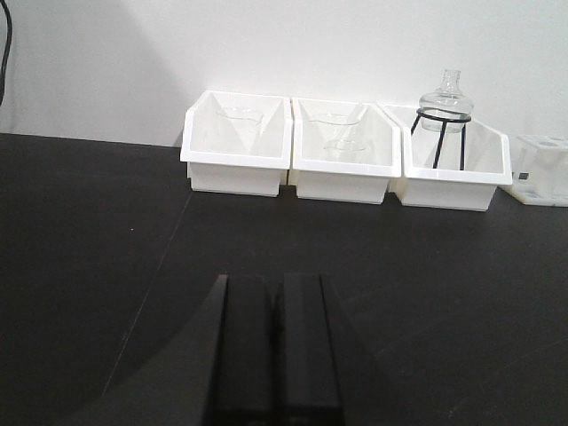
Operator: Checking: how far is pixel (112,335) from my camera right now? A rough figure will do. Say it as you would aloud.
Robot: thirty-six centimetres
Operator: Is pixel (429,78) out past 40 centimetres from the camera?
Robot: yes
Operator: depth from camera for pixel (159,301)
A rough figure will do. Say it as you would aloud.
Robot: forty centimetres
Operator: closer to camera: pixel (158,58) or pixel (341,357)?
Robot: pixel (341,357)
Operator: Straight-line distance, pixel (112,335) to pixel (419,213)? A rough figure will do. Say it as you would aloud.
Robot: forty-five centimetres
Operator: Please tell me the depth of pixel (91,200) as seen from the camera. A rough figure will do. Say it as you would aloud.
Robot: fifty-nine centimetres
